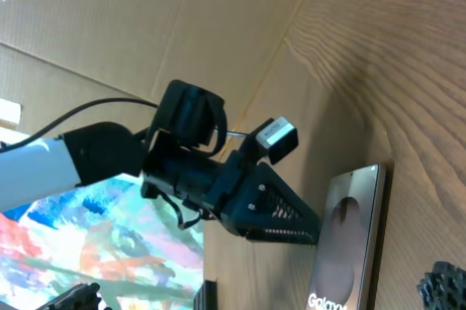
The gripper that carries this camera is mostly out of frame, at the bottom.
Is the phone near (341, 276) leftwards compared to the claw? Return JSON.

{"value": false}

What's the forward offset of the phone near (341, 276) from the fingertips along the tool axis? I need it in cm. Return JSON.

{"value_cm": 15.4}

